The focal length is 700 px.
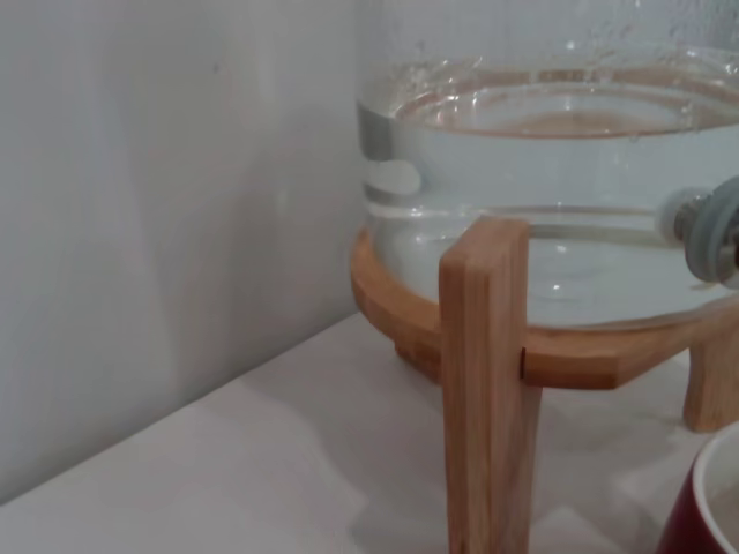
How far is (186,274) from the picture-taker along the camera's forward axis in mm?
358

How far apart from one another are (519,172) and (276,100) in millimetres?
200

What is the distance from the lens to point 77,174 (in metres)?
0.30

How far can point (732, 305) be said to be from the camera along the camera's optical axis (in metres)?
0.22

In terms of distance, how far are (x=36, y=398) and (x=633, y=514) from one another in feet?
0.86

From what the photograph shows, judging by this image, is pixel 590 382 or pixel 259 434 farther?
pixel 259 434

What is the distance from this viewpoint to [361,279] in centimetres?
25.6

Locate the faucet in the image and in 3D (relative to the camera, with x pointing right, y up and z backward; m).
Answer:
(709, 237), at (0.095, 0.012, -0.194)

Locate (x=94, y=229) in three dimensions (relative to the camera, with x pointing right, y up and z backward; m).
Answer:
(-0.120, 0.023, -0.317)

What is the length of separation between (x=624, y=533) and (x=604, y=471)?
0.114ft

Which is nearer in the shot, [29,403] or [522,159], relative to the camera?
[522,159]

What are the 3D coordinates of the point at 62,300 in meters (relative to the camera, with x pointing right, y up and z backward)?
(-0.134, -0.009, -0.318)

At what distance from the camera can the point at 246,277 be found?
0.39m

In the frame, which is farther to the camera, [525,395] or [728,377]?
[728,377]

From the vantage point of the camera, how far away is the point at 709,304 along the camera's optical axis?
0.21 metres

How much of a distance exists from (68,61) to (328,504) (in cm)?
21.1

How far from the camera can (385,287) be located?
24.7 centimetres

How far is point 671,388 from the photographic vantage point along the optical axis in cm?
35.2
